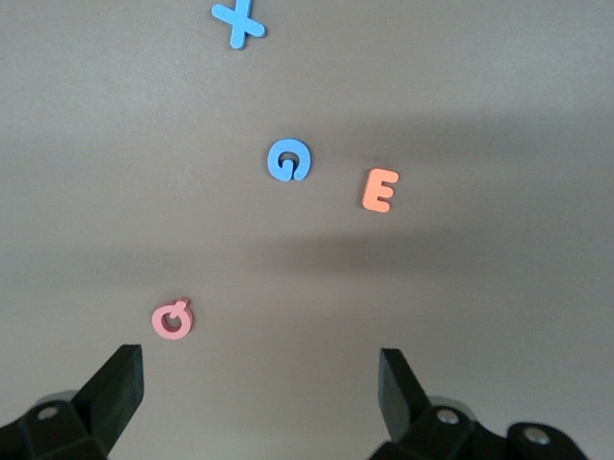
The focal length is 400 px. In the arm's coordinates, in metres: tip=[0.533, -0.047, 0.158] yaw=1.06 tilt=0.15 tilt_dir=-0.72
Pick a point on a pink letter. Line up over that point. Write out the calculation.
Pink letter: pixel (171, 319)
Spot straight below the gripper: (280, 245)
Offset right in the image ≈ -0.094 m
Offset up in the image ≈ -0.065 m
Image right, in the arm's axes = (cos(yaw), sin(yaw)) = (cos(1.06), sin(1.06)) = (0.489, 0.872)
Image up, in the arm's axes = (-sin(yaw), cos(yaw)) = (-0.872, 0.489)
Move = offset right × image right + offset up × image up = -0.094 × (0.489, 0.872) + (-0.065) × (-0.872, 0.489) = (0.011, -0.114) m
New position = tip + move = (0.533, -0.047) + (0.011, -0.114) = (0.544, -0.161) m
Length of the move = √(0.011² + (-0.114)²) = 0.115 m
Already lined up (within 0.02 m)? 0.115 ≥ 0.02, so no
